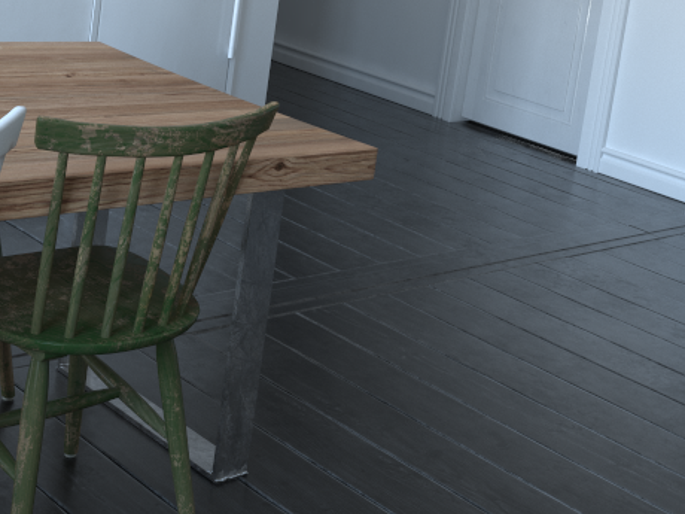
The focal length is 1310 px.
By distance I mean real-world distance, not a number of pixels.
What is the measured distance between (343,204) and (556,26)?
5.67 ft

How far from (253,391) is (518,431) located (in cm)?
72

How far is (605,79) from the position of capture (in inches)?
222

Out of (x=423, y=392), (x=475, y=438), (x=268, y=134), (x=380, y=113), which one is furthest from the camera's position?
(x=380, y=113)

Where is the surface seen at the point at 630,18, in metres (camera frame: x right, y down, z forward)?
(1.25, -1.02, 5.54)

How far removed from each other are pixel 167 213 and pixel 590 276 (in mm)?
2418

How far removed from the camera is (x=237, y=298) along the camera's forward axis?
2653 millimetres

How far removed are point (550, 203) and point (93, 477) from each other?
281cm

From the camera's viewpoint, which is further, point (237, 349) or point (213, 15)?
point (213, 15)

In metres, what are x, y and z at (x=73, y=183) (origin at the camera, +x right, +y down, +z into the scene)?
(-0.42, -0.12, 2.13)

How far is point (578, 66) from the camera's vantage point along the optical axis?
5.86m

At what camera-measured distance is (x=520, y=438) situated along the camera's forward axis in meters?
3.12

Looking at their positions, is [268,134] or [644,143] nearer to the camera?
[268,134]

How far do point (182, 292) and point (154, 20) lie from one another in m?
2.50

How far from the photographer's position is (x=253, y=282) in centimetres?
266

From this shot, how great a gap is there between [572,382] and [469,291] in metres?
0.65

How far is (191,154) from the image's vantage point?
7.08ft

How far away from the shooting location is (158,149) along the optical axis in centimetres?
211

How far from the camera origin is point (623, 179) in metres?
5.66

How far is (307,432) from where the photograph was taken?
3028 millimetres

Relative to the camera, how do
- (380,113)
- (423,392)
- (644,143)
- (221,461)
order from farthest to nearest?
(380,113), (644,143), (423,392), (221,461)

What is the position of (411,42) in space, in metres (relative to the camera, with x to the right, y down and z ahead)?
(0.34, -1.07, 6.55)
